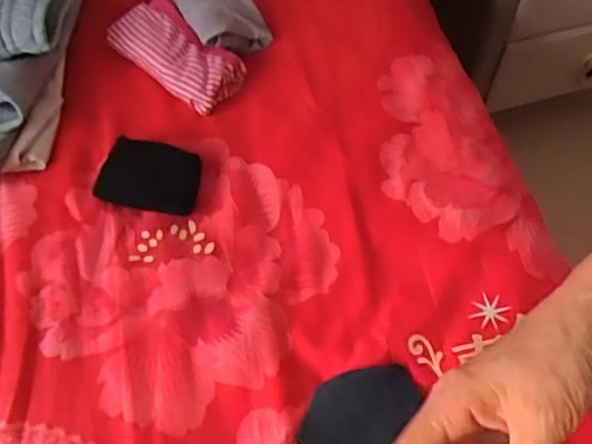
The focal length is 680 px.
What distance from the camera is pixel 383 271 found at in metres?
0.572

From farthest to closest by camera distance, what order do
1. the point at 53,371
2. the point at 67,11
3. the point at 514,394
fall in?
the point at 67,11, the point at 53,371, the point at 514,394

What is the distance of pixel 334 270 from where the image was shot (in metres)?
0.575

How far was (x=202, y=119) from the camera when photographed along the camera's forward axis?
2.133 feet

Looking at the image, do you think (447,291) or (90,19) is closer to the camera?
(447,291)

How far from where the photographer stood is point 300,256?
22.83 inches

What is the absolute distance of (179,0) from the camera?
69.3 cm

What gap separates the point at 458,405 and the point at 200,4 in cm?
50.7

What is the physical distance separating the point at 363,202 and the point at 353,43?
177mm

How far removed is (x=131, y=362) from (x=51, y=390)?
6.3cm

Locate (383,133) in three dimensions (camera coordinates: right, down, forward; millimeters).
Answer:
(83, -83, 640)

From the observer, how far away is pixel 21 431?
500mm

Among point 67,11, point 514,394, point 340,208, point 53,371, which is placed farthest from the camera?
point 67,11

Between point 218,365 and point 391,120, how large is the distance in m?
0.287

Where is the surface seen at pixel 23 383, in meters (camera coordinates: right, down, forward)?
(-0.208, 0.124, 0.524)

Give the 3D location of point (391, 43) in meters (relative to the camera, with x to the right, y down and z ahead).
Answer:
(0.100, -0.187, 0.710)

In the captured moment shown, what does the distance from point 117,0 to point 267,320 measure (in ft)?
1.405

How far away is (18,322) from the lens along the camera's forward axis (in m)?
0.547

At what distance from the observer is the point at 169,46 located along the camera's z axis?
2.189ft

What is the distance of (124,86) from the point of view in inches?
26.89

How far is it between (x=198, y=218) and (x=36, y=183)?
0.151 meters

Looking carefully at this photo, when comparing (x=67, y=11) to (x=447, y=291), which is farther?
(x=67, y=11)

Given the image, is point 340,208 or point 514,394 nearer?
point 514,394
